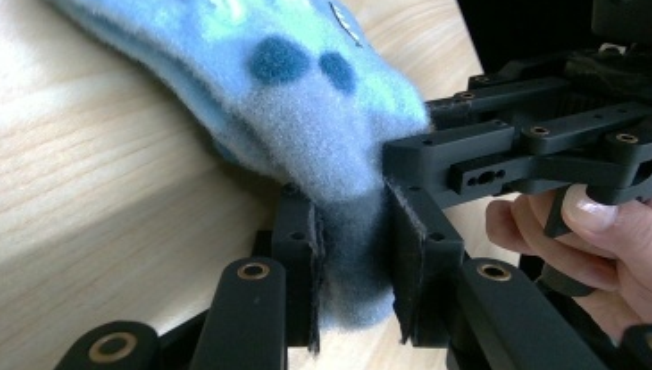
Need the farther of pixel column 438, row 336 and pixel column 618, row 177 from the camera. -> Pixel column 618, row 177
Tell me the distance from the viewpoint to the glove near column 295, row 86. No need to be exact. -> 9 centimetres
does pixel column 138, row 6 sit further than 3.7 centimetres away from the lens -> Yes
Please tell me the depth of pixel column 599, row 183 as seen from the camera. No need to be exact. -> 12 centimetres
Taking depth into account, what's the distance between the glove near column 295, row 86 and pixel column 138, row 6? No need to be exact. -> 4 centimetres
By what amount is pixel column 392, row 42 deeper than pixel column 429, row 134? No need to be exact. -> 12 centimetres
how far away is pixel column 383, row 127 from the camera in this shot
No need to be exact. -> 10 centimetres
